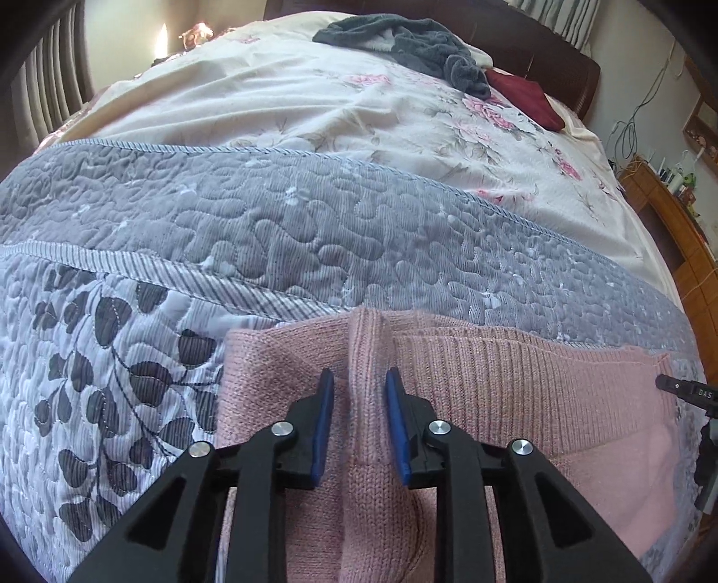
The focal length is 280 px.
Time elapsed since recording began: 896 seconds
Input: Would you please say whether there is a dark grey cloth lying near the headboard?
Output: Yes, there is.
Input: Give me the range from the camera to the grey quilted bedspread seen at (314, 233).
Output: 0.174 meters
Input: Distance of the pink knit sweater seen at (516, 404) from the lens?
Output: 0.133 meters
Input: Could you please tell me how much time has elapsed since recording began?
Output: 896 seconds
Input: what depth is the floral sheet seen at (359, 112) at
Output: 0.276 meters
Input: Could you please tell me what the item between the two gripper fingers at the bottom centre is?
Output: It is a pink knitted garment that looks like a sweater.
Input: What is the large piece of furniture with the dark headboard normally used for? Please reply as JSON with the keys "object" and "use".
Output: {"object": "bed", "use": "sleeping and resting"}
